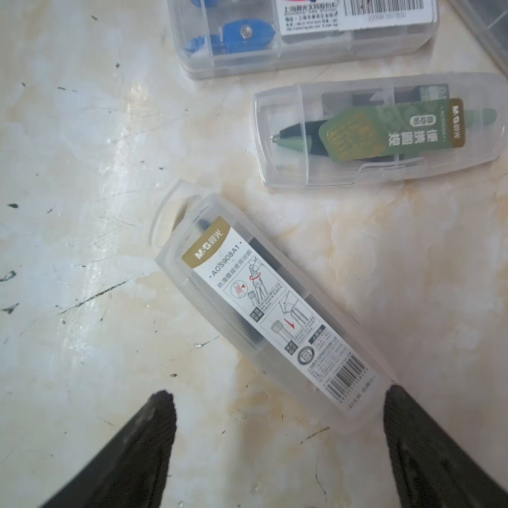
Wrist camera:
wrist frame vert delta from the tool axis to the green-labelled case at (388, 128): Up: 7.4 centimetres.
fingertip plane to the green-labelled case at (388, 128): 8.6 centimetres.
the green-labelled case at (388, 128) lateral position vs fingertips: Right: 5.2 centimetres.
